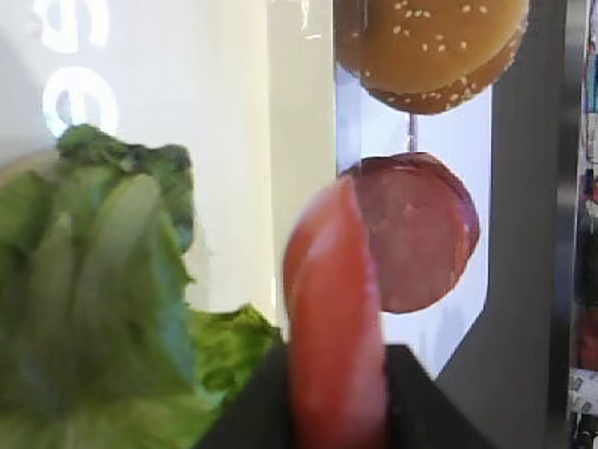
point (255, 400) camera range: 9.6 cm
point (395, 443) distance from lens: 9.1 cm
depth to point (122, 14): 20.4 cm
relative depth point (413, 35) wrt point (407, 387): 18.6 cm
camera range to point (89, 421): 16.5 cm
